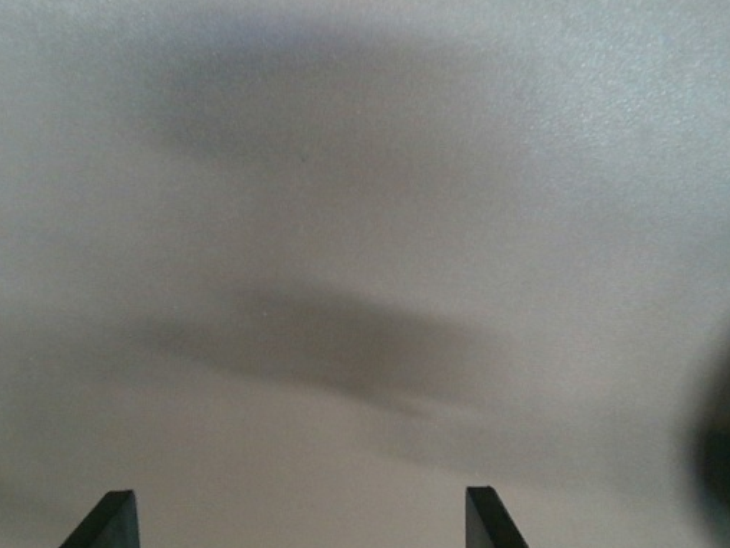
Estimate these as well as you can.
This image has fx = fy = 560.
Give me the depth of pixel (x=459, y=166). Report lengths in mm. approx. 183 millimeters
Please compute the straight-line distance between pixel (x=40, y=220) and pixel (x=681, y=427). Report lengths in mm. approx. 251 millimeters
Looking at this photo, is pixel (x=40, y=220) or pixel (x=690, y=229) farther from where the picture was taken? pixel (x=40, y=220)
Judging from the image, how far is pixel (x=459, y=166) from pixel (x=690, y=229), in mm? approx. 76 millimeters
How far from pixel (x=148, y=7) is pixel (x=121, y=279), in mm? approx. 98 millimeters
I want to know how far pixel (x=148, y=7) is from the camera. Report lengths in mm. approx. 178 millimeters
